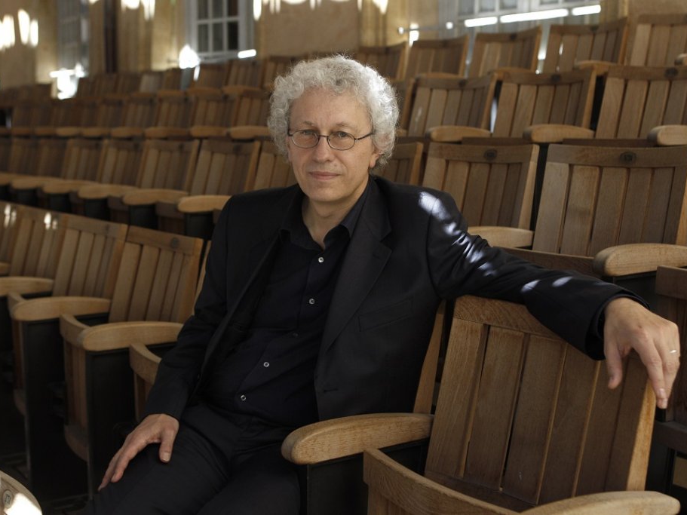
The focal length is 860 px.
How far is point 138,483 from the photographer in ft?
5.03

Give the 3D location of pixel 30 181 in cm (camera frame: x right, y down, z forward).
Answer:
(-177, -43, 485)

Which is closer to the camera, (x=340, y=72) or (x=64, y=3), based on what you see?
(x=340, y=72)

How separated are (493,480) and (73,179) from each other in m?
4.29

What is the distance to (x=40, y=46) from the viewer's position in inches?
487

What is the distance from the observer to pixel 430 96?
4.02m

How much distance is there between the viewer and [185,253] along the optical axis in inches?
96.2

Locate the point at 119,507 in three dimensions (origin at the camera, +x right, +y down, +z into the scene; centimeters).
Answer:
(-39, 43, 149)

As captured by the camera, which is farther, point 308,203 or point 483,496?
point 308,203

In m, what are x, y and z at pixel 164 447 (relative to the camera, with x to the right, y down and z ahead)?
(-0.33, 0.35, 1.57)

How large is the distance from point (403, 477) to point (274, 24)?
7037 millimetres

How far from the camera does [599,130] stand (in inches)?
128

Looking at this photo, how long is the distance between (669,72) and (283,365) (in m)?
2.19

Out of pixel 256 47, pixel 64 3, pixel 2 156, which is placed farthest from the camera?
pixel 64 3

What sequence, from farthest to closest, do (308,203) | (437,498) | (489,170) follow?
(489,170) > (308,203) > (437,498)

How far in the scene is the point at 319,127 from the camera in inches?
61.5

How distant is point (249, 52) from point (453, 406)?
24.7ft

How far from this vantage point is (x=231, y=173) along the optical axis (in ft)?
11.8

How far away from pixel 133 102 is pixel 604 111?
14.6 ft

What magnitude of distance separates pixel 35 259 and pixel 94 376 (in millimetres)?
1455

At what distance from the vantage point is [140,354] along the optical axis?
6.73 ft

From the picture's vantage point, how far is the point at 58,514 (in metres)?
2.49

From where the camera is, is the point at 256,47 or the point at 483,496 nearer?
the point at 483,496
